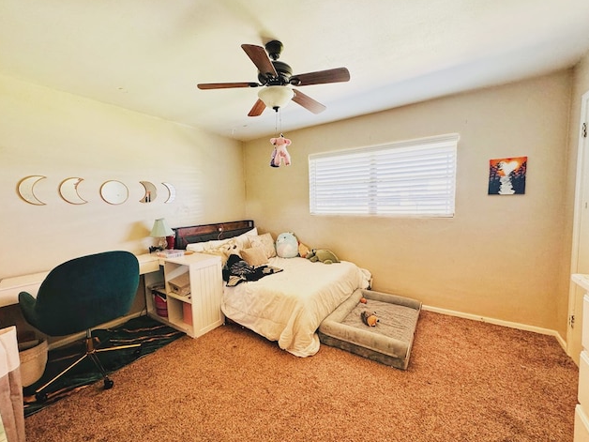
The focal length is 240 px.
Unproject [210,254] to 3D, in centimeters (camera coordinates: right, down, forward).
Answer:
(-101, 40, 287)

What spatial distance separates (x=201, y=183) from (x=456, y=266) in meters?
3.48

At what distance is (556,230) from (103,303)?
3.92 m

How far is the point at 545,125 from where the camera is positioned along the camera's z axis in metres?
2.19

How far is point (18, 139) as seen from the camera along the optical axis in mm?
2106

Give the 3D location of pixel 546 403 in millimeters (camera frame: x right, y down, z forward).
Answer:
(1652, 1198, 1559)

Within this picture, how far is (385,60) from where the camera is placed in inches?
75.0

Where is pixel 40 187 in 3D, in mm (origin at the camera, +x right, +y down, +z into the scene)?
(-2352, -315, 2218)

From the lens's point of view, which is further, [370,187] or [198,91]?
[370,187]

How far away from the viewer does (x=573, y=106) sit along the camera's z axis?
2.04m

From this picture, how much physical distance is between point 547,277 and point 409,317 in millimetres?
1332

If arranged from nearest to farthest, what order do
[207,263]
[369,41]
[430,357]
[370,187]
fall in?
[369,41], [430,357], [207,263], [370,187]

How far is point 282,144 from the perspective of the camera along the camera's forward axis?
7.43 ft

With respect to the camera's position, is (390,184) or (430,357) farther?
(390,184)

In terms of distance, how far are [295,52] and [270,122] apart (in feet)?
5.02

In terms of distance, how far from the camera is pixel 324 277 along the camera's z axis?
2.61m

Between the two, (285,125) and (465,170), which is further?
(285,125)

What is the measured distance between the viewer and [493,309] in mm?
2535

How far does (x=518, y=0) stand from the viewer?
53.1 inches

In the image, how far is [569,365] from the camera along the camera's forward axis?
6.20 feet

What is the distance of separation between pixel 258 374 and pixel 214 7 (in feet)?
8.22

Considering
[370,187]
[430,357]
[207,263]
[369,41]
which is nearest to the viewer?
[369,41]

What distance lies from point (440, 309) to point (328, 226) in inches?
66.6
